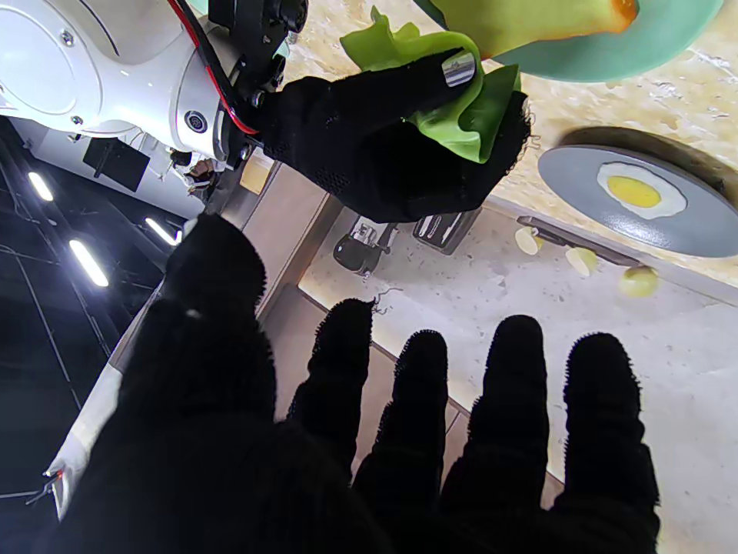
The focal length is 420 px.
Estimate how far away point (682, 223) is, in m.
0.375
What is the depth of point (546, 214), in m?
0.617
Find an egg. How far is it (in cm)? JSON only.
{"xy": [640, 191], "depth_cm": 36.2}
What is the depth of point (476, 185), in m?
0.236
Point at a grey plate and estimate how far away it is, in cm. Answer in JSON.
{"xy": [709, 233], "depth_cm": 35.3}
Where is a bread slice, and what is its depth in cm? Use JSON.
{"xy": [503, 24], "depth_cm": 23.7}
